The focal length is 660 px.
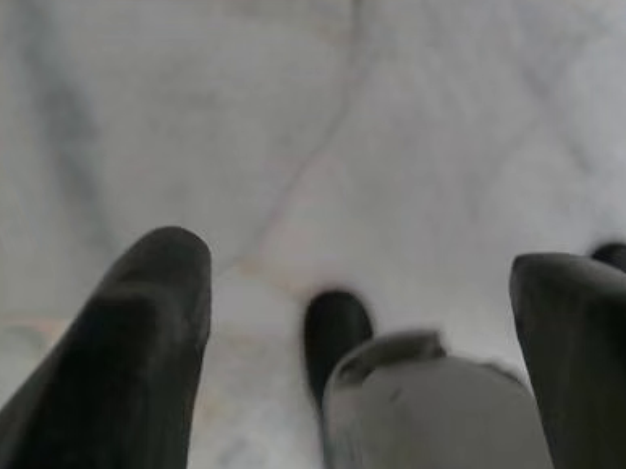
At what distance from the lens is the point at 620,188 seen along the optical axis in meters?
0.64

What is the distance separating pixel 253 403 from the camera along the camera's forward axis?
639 mm

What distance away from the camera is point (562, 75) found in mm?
635

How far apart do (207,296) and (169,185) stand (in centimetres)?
54.6

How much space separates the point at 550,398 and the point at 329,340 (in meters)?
0.53

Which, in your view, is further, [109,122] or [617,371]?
[109,122]

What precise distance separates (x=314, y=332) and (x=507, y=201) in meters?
0.23

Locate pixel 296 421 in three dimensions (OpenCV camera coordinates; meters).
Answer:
(-0.016, 0.182, 0.641)

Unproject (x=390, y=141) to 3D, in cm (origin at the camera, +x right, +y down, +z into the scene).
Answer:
(7.4, -8.9, 63.2)

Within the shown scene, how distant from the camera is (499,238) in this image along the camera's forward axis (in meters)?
0.64

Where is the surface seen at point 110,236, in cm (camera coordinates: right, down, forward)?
(-19.4, 0.2, 63.0)

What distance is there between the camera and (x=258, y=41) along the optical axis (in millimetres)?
624

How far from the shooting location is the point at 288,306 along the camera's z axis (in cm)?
63.6

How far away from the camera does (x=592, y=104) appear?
63.8 centimetres

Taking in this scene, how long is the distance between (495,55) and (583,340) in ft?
1.98

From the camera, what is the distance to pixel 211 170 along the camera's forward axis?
24.75 inches

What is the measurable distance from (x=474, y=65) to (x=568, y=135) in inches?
4.50

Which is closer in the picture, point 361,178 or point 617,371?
point 617,371

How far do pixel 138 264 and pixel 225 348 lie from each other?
1.854 ft

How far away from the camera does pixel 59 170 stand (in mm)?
625

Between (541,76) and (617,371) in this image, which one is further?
(541,76)
